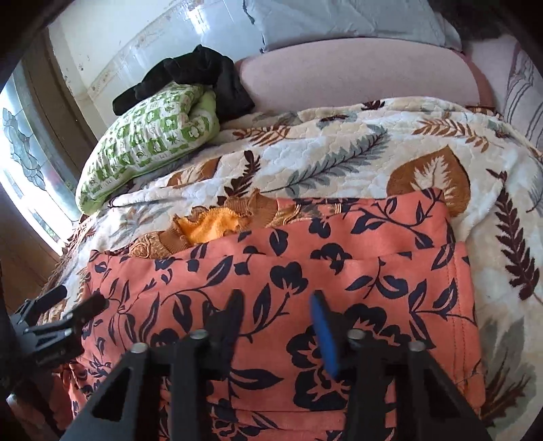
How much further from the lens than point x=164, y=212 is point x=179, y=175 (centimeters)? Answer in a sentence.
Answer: With point x=164, y=212 set to zero depth, point x=179, y=175 sits at 4.9 cm.
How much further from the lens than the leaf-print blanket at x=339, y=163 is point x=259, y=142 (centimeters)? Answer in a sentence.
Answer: With the leaf-print blanket at x=339, y=163 set to zero depth, point x=259, y=142 sits at 11.9 cm.
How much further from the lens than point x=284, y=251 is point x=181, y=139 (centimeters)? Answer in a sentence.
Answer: With point x=284, y=251 set to zero depth, point x=181, y=139 sits at 19.6 cm.
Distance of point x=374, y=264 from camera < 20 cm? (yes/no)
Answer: Yes
